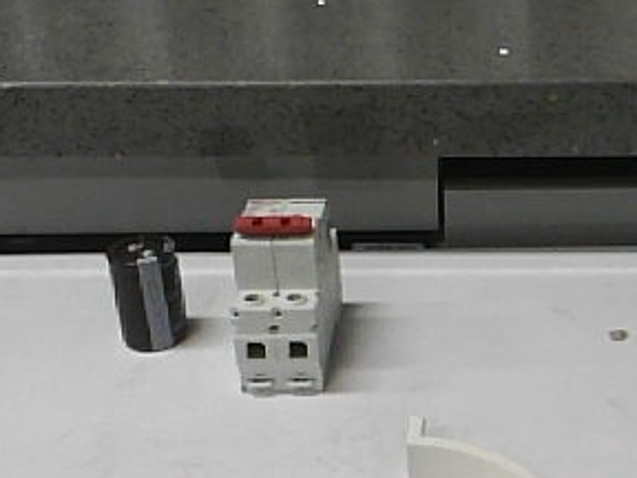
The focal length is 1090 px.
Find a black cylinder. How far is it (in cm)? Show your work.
Position in the image: (144, 266)
Endpoints: (139, 238), (158, 351)
Size in the image = √((158 - 139)² + (351 - 238)²) = 115 px
Actual size ≈ 5.2 cm
Distance from the camera = focal length · actual size / size in the image = 1090 · 5.2 / 115 = 49.3 cm
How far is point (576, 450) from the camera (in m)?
0.426
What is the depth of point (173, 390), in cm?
47.0
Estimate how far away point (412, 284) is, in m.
0.548
